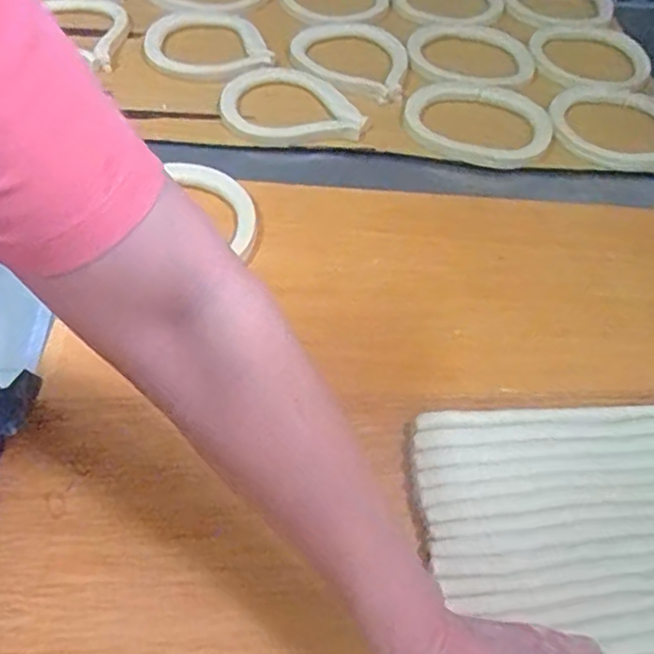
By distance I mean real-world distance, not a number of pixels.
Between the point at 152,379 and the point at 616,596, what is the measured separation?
34.9 centimetres

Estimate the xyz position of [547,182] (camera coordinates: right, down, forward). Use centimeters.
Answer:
(26.4, -17.4, 77.1)

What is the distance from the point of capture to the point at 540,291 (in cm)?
64.8

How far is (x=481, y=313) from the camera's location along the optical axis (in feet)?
2.047

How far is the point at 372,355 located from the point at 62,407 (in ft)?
0.876

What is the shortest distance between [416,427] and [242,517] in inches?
5.80

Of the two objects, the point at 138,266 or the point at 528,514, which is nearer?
the point at 138,266

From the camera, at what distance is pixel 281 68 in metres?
0.825

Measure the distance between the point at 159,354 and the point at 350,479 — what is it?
11.0 cm

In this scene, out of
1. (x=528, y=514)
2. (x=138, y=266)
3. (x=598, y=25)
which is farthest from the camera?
(x=598, y=25)

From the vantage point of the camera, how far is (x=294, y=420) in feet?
0.997

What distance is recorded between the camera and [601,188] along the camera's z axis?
774 mm

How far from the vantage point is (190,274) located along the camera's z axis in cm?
27.8

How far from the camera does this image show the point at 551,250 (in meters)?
0.677

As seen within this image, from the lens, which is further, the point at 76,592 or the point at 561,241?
the point at 561,241

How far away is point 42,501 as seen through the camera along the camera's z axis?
0.456 metres

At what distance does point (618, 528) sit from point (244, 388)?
1.075 feet

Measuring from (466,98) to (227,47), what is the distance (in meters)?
0.334

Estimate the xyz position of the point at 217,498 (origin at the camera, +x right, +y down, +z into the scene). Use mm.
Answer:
(-80, 125, 466)

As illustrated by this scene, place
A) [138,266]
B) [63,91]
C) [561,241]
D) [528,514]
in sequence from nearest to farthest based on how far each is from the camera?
1. [63,91]
2. [138,266]
3. [528,514]
4. [561,241]

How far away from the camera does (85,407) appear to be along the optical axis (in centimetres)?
50.2

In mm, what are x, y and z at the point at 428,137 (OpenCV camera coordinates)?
(119, -223, 752)

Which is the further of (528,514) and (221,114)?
(221,114)
